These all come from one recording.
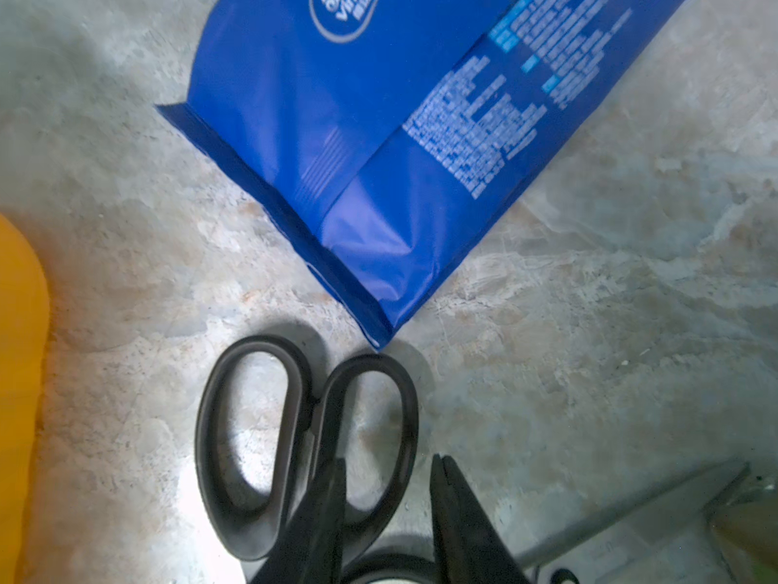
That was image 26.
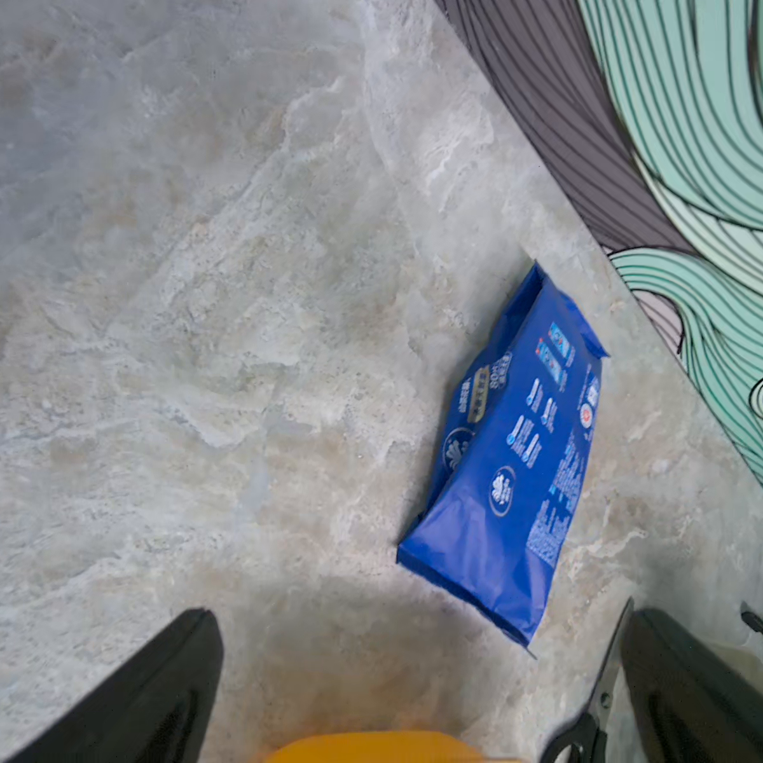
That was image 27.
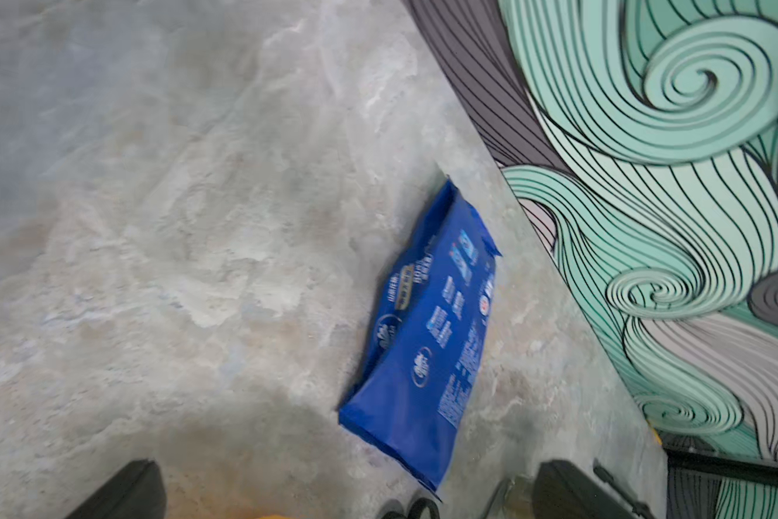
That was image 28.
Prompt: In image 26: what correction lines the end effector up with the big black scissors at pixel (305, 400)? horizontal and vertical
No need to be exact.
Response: 25 millimeters to the left / 8 millimeters up.

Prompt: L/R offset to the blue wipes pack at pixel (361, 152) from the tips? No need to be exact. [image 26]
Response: 5 millimeters to the left.

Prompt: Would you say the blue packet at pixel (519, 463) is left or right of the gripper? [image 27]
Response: Right.

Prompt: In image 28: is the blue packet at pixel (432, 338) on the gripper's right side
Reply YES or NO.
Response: YES.

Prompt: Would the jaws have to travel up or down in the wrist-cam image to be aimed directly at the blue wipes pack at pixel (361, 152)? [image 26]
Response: Up.

